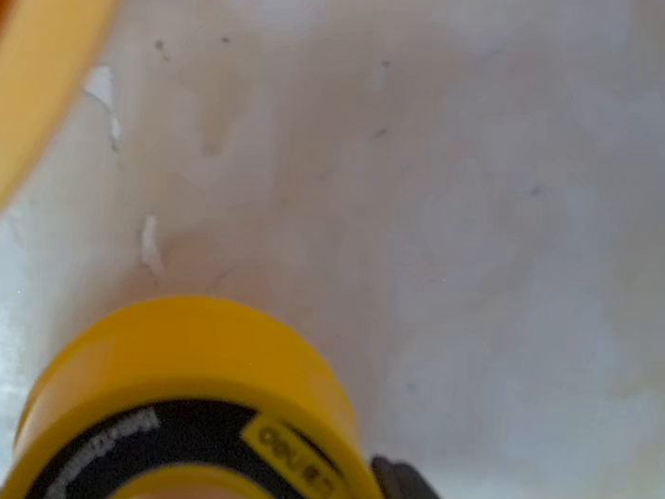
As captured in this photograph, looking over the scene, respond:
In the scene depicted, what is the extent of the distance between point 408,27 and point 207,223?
47 mm

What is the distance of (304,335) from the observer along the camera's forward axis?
0.396 ft

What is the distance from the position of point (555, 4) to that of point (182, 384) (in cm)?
8.6

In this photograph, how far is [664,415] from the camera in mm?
142

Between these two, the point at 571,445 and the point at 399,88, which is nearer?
the point at 399,88

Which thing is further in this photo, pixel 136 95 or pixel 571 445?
pixel 571 445

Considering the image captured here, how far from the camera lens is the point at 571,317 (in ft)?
0.432

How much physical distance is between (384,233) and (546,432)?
0.159 feet

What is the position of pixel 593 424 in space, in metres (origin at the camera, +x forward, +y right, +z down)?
(0.139, 0.046, 0.029)

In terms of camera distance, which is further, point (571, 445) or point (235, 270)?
point (571, 445)

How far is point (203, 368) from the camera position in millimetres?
83

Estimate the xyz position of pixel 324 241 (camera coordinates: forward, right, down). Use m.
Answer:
(0.117, -0.002, -0.002)

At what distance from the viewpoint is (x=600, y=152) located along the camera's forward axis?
0.406 feet

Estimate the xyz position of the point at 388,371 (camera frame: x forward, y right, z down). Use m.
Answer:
(0.126, 0.009, 0.020)

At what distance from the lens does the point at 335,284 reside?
11.9cm

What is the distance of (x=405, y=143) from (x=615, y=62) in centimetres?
3.8

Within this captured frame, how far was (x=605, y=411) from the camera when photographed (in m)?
0.139

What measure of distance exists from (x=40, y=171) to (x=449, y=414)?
86mm

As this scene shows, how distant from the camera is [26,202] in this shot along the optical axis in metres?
0.102

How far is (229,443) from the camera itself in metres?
0.085
